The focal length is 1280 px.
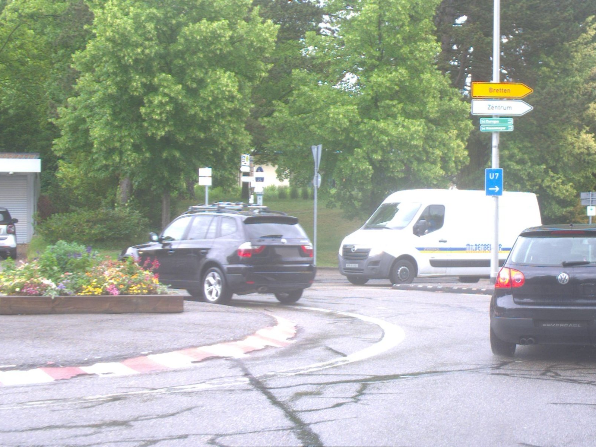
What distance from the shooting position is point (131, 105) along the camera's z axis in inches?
1429

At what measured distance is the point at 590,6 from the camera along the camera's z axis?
4944 centimetres

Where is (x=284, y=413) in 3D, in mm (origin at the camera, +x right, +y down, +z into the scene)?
(-109, 1463, 9883)

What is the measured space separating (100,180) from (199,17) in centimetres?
1164

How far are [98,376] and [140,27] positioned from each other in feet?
78.8

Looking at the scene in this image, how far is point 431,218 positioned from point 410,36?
11.4 metres

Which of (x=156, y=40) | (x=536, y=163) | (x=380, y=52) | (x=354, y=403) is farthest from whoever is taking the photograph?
(x=536, y=163)

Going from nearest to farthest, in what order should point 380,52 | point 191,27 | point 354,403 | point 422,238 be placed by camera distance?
point 354,403 < point 422,238 < point 191,27 < point 380,52

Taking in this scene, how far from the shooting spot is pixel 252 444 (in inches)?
347

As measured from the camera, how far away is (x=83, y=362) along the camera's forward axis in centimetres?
1242

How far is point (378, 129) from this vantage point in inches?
1565

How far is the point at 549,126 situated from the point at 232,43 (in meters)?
15.0

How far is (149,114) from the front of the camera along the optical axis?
123 feet

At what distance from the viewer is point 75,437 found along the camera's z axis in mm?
8831

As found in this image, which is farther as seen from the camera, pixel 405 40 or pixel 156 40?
pixel 405 40

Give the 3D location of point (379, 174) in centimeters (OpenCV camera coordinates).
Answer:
(249, -148, 3908)

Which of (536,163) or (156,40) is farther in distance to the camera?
(536,163)

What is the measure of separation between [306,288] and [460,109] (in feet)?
71.9

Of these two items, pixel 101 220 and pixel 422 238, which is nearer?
pixel 422 238

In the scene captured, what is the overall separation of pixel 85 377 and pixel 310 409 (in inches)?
105

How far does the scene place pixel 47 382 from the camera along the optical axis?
11.7m

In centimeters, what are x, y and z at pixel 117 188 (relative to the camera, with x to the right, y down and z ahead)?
(-675, -131, 4772)

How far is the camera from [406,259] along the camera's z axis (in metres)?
30.8
